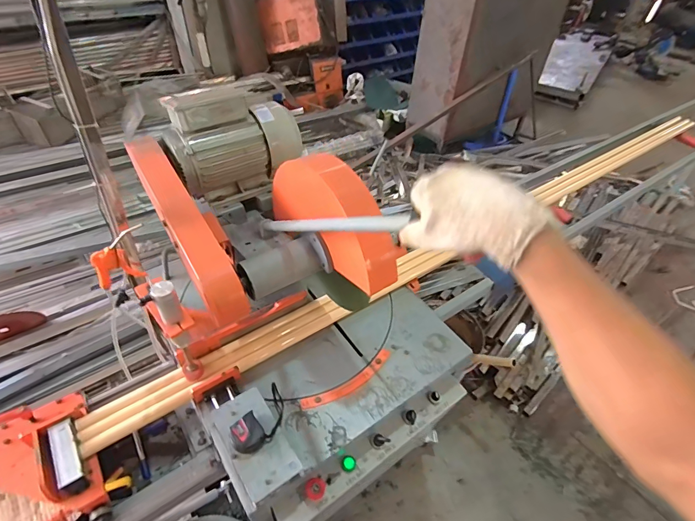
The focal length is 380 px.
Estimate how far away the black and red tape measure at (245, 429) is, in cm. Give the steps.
Opposite edges: (237, 420), (257, 450)
Real size: about 6.8 cm
Size in the image = sqrt((257 - 237)^2 + (450 - 420)^2) = 36 px
Depth = focal length * real size / size in the image = 380 * 6.8 / 36 = 71.8 cm
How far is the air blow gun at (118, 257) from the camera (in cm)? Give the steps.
Opposite edges: (141, 224), (101, 288)
Real size: about 15.0 cm
Size in the image = sqrt((141 - 101)^2 + (288 - 224)^2) = 75 px
Depth = focal length * real size / size in the image = 380 * 15.0 / 75 = 76.0 cm
